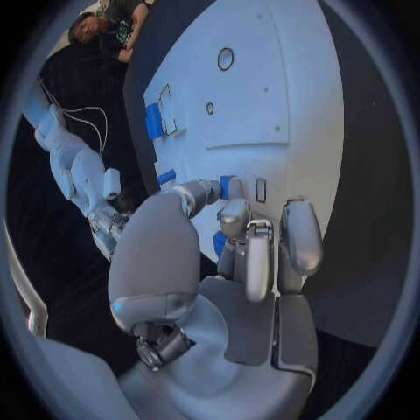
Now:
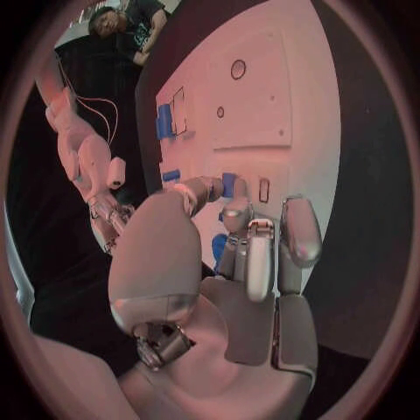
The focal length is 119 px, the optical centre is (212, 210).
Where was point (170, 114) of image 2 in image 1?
[159, 113]
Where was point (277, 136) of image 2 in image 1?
[273, 133]
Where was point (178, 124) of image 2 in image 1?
[167, 124]
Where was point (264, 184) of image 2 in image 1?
[261, 183]
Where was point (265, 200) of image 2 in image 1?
[263, 200]
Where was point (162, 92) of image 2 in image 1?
[149, 90]
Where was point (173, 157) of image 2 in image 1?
[167, 157]
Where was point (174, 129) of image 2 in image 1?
[164, 128]
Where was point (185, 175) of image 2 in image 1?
[180, 175]
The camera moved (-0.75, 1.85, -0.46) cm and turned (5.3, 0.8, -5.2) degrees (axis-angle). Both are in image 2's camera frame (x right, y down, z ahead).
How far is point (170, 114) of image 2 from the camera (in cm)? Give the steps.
In image 1: (159, 113)
Lens distortion: too large to triangulate
Depth by eye ≈ 23.0 cm
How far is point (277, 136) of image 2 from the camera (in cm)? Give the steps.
In image 1: (273, 133)
Lens distortion: too large to triangulate
Depth by eye ≈ 10.5 cm
